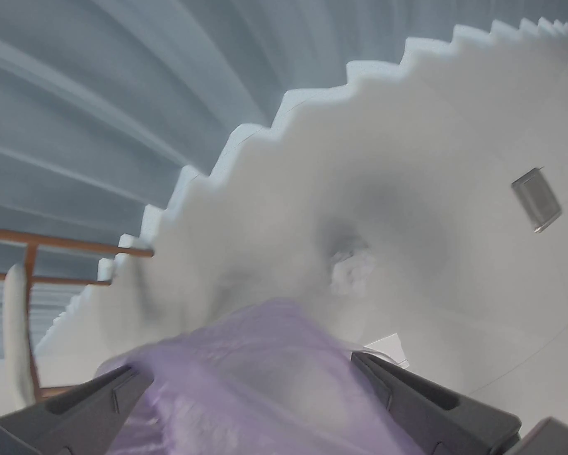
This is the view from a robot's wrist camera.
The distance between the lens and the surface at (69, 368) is 79cm.
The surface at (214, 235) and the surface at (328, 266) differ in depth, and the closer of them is the surface at (328, 266).
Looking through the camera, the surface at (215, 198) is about 59cm away.
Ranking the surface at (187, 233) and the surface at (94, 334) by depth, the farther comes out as the surface at (94, 334).
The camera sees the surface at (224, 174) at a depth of 60cm.
